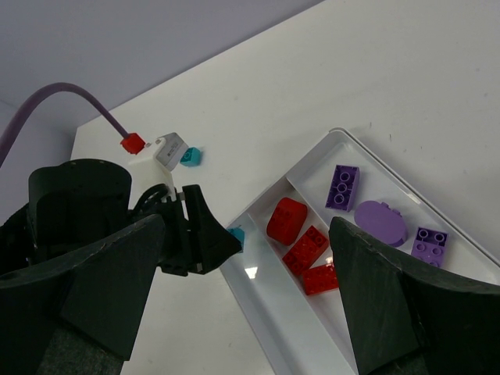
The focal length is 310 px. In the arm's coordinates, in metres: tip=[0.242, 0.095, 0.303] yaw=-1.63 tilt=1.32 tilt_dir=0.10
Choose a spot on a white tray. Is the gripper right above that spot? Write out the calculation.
White tray: at (301, 331)
Going straight down, the gripper lands at: (376, 279)
Gap right in the image ≈ -0.103 m
Gap up in the image ≈ -0.061 m
Image right, in the arm's axes = (cos(yaw), sin(yaw)) = (cos(-1.63), sin(-1.63)) = (-0.059, -0.998)
Image up, in the arm's axes = (-sin(yaw), cos(yaw)) = (0.998, -0.059)
Move = gap right × image right + gap up × image up = -0.103 × (-0.059, -0.998) + (-0.061) × (0.998, -0.059) = (-0.055, 0.106) m
Target = tip + move = (0.242, 0.095) + (-0.055, 0.106) = (0.187, 0.201) m
Distance to move = √((-0.055)² + 0.106²) = 0.119 m
Lined up (within 0.02 m)? 0.119 ≥ 0.02, so no
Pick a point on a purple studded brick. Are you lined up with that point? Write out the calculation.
Purple studded brick: at (383, 222)
Going straight down, the gripper lands at: (376, 279)
Gap right in the image ≈ 0.022 m
Gap up in the image ≈ 0.060 m
Image right, in the arm's axes = (cos(yaw), sin(yaw)) = (cos(-1.63), sin(-1.63)) = (-0.059, -0.998)
Image up, in the arm's axes = (-sin(yaw), cos(yaw)) = (0.998, -0.059)
Move = gap right × image right + gap up × image up = 0.022 × (-0.059, -0.998) + 0.060 × (0.998, -0.059) = (0.059, -0.025) m
Target = tip + move = (0.242, 0.095) + (0.059, -0.025) = (0.301, 0.070) m
Distance to move = √(0.059² + (-0.025)²) = 0.064 m
Lined up (within 0.02 m)? 0.064 ≥ 0.02, so no
